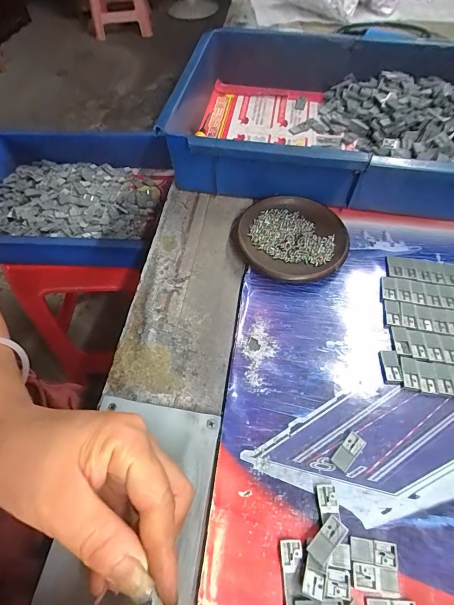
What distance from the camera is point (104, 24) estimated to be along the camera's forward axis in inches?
84.32

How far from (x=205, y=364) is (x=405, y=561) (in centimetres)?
19.0

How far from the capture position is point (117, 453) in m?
0.17

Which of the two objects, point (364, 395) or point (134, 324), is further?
point (134, 324)

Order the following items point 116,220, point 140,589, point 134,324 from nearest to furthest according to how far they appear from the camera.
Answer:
point 140,589
point 134,324
point 116,220

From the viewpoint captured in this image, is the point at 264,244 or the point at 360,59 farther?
the point at 360,59

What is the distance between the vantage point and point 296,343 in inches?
12.04

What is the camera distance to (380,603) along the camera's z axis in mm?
208

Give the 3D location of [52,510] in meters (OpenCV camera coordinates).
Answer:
(-0.079, 0.094, 0.157)

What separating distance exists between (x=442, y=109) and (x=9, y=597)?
24.59 inches

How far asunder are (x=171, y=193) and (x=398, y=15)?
0.65 meters

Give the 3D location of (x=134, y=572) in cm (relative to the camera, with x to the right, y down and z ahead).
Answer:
(-4.2, 12.2, 15.6)

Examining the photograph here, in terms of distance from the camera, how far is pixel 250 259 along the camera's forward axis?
1.096ft

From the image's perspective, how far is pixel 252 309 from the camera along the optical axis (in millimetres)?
323

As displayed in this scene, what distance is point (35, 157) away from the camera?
2.320 feet

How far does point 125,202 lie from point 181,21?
6.994 feet

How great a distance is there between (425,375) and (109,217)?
20.92 inches

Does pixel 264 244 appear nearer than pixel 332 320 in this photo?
No

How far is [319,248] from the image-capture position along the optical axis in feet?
1.16

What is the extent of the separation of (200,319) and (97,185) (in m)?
0.45

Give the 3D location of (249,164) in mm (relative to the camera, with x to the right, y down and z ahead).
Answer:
(23, -141, 354)

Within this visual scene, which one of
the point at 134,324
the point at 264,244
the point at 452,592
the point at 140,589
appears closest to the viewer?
the point at 140,589

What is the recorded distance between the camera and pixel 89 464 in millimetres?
173
